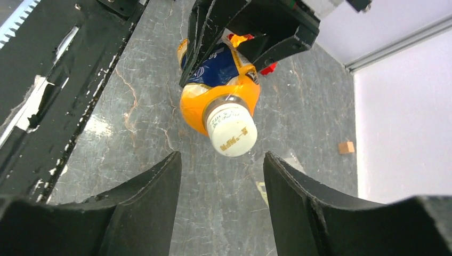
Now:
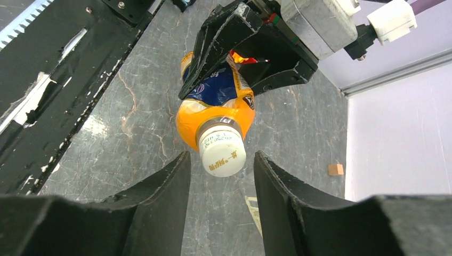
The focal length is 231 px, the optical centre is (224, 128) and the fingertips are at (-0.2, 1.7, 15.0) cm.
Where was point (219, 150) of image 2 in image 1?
[228, 129]
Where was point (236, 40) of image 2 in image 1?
[230, 15]
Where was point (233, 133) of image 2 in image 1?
[240, 109]
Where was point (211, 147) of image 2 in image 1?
[220, 126]
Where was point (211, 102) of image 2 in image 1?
[213, 84]
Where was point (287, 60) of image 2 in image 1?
[286, 28]
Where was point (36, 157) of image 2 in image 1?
[43, 160]
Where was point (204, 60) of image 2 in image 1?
[200, 41]
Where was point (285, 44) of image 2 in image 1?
[282, 11]
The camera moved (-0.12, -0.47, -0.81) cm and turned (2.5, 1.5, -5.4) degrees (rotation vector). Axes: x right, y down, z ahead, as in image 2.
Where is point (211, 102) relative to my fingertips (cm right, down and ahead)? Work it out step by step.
Match in image 1: (213, 84)
Lens distortion: small
Without the rotation = (213, 84) rotated by (-2.5, -1.5, 5.4) degrees = (211, 93)
Parallax in y = 93 - 102 = -9 px, too small to triangulate
Estimated depth: about 19.5 cm
Right of the camera = (x - centre x) * depth / focal length = (211 - 224) * 19.5 / 231 = -1.1 cm
Down from the camera = (y - centre y) * depth / focal length = (102 - 128) * 19.5 / 231 = -2.2 cm
Offset = (right, down, depth) - fingertips = (-1.1, -2.2, 19.5) - (-0.2, 1.7, 15.0) = (-0.9, -3.9, 4.5) cm
Would closing now pinch that exact spot? no
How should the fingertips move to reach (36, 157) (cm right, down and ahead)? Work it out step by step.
Match in image 1: (43, 160)
Lens distortion: small
Without the rotation = (43, 160) rotated by (-2.5, -1.5, 5.4) degrees = (29, 153)
Parallax in x = 29 - 36 = -7 px, too small to triangulate
Estimated depth: about 28.2 cm
Right of the camera: about -23.3 cm
Down from the camera: about 3.5 cm
Offset = (right, down, depth) - fingertips = (-23.3, 3.5, 28.2) - (-0.2, 1.7, 15.0) = (-23.1, 1.8, 13.2) cm
Would closing now pinch that exact spot? no
